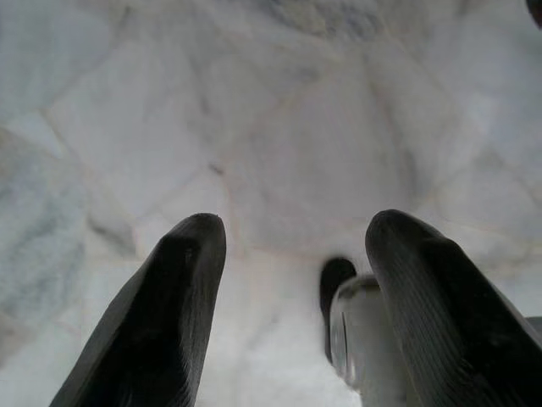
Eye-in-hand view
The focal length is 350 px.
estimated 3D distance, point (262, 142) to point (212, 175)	122 mm
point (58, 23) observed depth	850 mm
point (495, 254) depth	636 mm
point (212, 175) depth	688 mm
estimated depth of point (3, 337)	684 mm
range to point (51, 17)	856 mm
